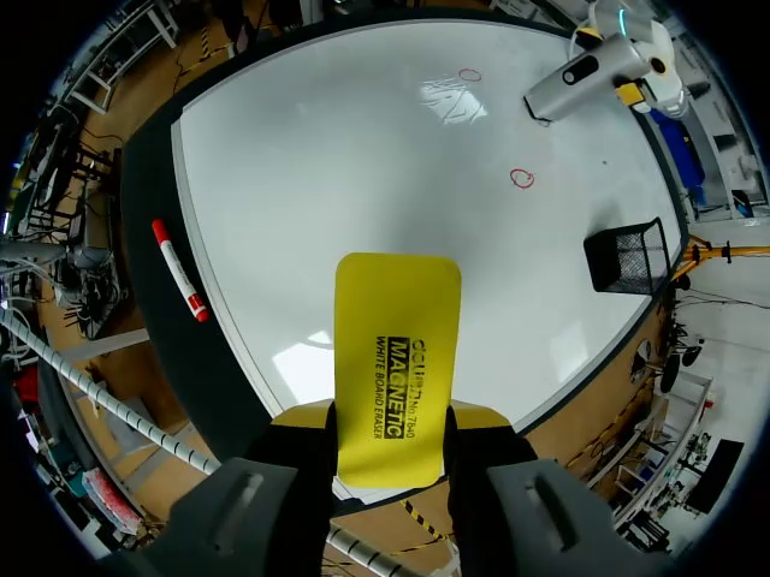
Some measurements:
Suppose the picture is rotated 270 degrees counterclockwise. Is the red circle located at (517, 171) then in the bottom or top half?
A. bottom
B. top
Answer: A
In image pixels, stepping by dx = x of the yellow eraser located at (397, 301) minus x of the red circle moves you which way, right or left?
A. left
B. right
Answer: A
In a camera coordinate system whose z axis points into the scene, would the yellow eraser sit at a higher z than the red circle?
A. no
B. yes
Answer: A
